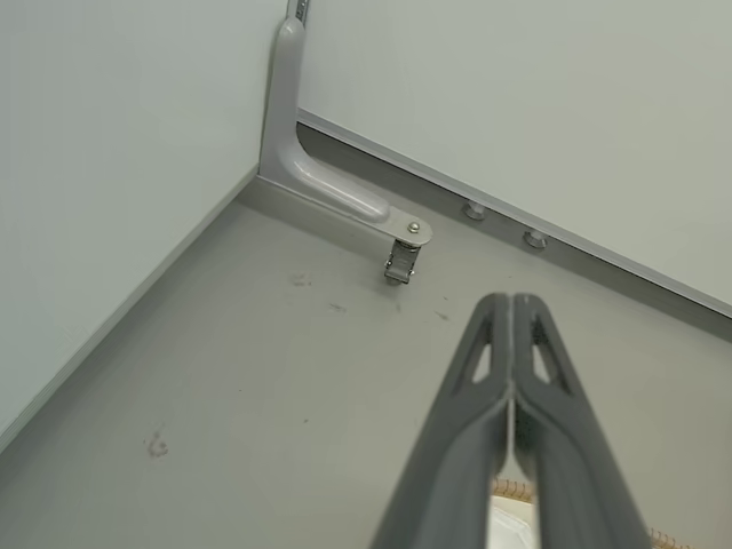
* **less depth (point (549, 132) vs point (160, 480)):** Point (160, 480)
* **range point (699, 164) to point (699, 533):** 438 mm
* **sensor-to-point (556, 100) distance:** 628 mm
* **distance from camera to point (683, 187):** 638 mm
* **camera-to-point (699, 164) distance:** 611 mm
* **distance from camera to point (699, 533):** 564 mm
* **sensor-to-point (301, 16) distance:** 669 mm
